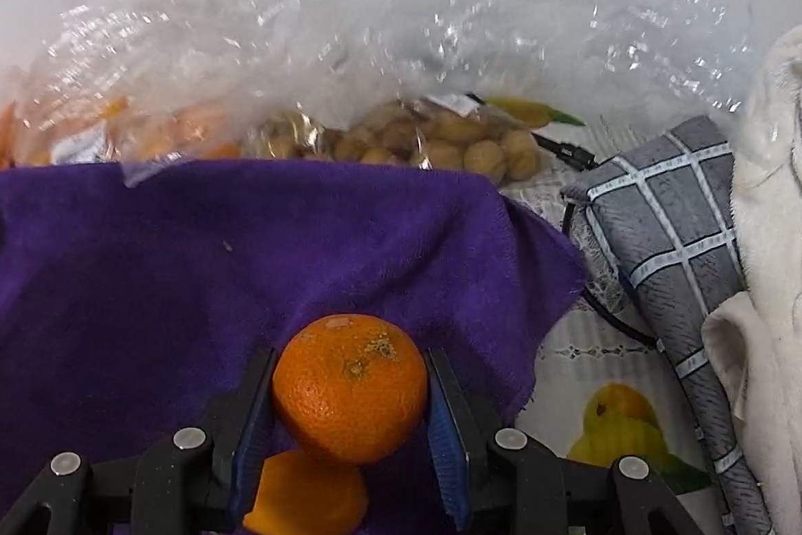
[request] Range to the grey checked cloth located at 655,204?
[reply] 15.2 centimeters.
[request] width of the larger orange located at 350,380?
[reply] 3.8 centimeters.
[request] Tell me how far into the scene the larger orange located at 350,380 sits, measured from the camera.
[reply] 9.4 centimeters.
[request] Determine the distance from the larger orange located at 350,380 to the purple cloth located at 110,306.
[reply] 14.5 centimeters.
